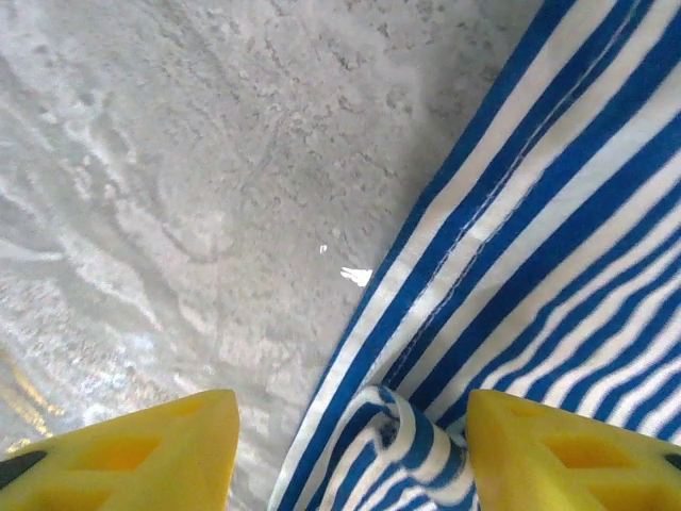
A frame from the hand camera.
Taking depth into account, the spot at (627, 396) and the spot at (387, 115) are 96 mm apart.
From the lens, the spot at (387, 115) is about 81 mm away.
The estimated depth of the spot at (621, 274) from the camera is 92 mm.
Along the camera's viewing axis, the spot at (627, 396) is 108 mm out.
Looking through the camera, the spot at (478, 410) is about 86 mm away.
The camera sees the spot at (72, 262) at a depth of 104 mm.
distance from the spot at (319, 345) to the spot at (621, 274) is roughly 73 mm
